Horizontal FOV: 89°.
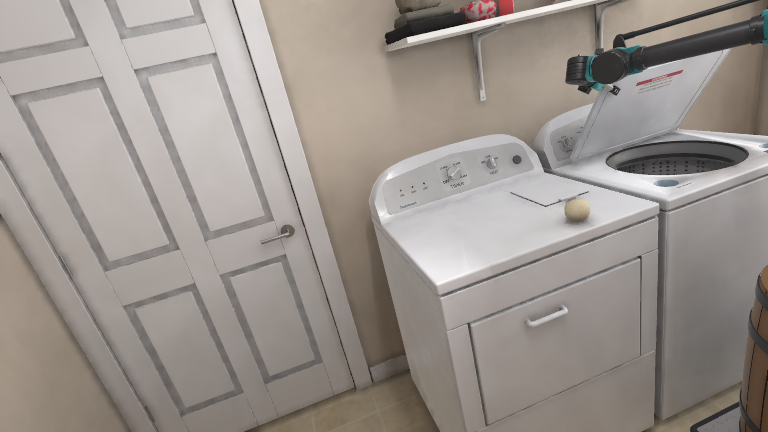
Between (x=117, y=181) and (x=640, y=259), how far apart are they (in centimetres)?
181.8

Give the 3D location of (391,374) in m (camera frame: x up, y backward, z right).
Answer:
(-0.819, -2.040, 0.039)

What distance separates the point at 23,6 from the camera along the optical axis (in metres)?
1.252

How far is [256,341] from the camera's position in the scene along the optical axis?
179.7 centimetres

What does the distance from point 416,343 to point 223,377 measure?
92.4 cm

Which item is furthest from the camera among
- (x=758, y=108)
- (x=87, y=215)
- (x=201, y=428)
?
(x=758, y=108)

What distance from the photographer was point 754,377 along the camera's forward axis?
1.082 m

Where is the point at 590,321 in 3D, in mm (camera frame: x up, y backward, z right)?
(-328, -1228, 642)

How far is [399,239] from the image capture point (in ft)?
4.429

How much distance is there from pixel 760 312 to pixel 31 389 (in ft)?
7.061

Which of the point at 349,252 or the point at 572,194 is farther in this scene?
the point at 349,252

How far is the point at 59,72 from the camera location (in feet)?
4.338

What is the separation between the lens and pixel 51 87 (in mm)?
1332

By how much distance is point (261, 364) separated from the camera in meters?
1.850

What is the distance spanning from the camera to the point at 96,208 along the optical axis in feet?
4.814

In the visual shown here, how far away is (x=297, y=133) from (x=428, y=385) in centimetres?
113.7

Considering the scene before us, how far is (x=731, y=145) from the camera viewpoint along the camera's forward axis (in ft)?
4.863

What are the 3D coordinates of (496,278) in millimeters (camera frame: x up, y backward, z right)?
(-172, -1084, 309)

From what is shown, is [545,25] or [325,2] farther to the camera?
[545,25]

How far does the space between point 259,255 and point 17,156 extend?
34.67 inches

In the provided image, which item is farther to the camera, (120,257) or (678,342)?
(120,257)

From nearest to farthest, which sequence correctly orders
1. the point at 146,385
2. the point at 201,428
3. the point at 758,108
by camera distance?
the point at 146,385 < the point at 201,428 < the point at 758,108

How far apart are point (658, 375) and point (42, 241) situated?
2.288m
